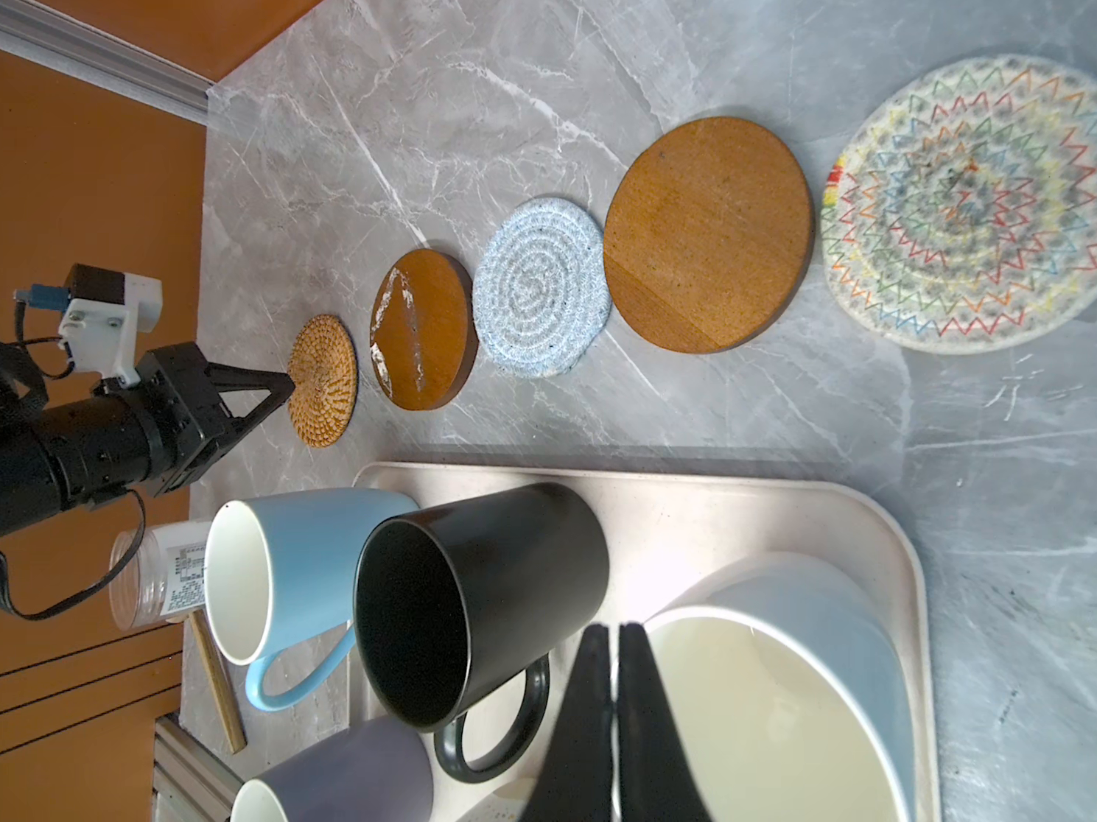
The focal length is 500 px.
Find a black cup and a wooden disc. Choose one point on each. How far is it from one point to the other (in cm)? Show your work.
Black cup: pixel (485, 574), depth ≈ 20.4 cm
Wooden disc: pixel (710, 209), depth ≈ 24.0 cm
Difference across the image ≈ 18.1 cm
Depth difference = 24.0 − 20.4 = 3.6 cm
Total distance = √(difference across the image² + depth difference²) = √(18.1² + 3.6²) = 18.5 cm
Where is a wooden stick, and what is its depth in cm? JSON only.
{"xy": [219, 682], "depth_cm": 49.5}
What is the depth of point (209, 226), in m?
0.58
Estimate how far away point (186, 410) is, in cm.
31.9
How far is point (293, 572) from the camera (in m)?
0.27
